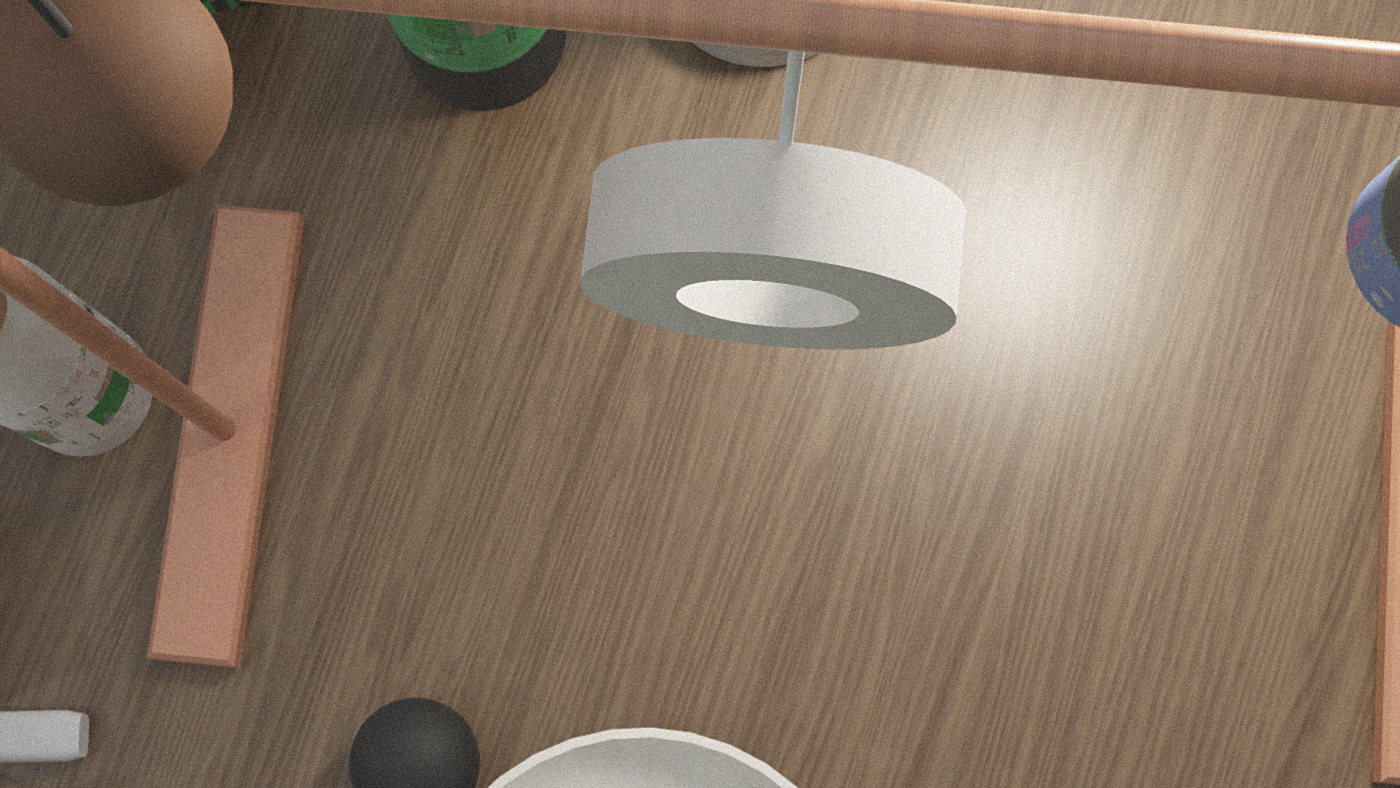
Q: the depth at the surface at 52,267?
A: I'd say 69.8 cm.
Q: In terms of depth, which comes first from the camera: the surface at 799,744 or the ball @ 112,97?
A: The ball @ 112,97 sits closer.
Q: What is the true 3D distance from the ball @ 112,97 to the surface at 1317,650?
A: roughly 49.7 cm
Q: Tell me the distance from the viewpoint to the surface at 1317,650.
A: 67.0 cm from the camera.
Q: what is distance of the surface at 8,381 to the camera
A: Its depth is about 58.6 cm.
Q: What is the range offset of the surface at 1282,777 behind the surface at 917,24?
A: Roughly 40.4 cm.
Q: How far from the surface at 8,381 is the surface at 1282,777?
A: About 43.2 cm, straight-line.
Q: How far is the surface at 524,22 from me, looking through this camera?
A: 26.2 cm, roughly.
